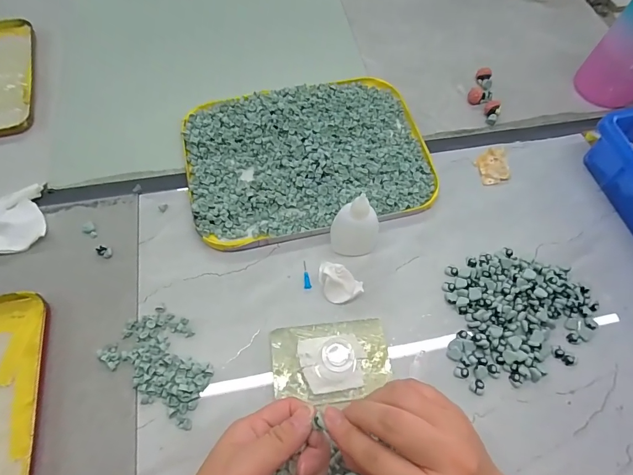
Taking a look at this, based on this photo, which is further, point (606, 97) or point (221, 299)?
point (606, 97)

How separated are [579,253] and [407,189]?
0.196 m

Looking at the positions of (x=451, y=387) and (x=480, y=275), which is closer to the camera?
(x=451, y=387)

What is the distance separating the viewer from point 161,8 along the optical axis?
0.626 m

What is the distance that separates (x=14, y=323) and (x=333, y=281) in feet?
0.979

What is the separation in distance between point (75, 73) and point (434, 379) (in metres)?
0.586

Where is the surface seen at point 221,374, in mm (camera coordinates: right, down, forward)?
(-86, 123, 342)

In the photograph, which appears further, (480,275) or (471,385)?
(480,275)

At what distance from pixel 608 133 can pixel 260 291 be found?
1.351ft

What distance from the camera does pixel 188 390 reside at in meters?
0.324

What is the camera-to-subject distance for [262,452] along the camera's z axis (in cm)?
23.5

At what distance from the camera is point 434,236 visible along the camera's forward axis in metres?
0.412

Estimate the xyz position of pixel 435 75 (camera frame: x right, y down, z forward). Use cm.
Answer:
(16.5, -22.4, 52.6)

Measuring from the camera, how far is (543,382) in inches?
13.58

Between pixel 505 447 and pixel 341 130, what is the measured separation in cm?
35.5

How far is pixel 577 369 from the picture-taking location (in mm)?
351

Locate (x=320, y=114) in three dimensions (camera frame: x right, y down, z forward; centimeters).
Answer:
(0.4, -14.9, 45.9)

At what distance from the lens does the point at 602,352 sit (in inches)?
14.16

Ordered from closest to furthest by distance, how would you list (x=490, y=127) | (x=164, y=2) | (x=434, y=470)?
(x=434, y=470), (x=490, y=127), (x=164, y=2)

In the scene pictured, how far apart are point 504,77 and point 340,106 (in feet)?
0.830

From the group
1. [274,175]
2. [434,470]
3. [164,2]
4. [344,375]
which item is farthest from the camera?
[164,2]

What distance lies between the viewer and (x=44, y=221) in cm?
40.0

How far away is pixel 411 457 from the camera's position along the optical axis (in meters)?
0.207
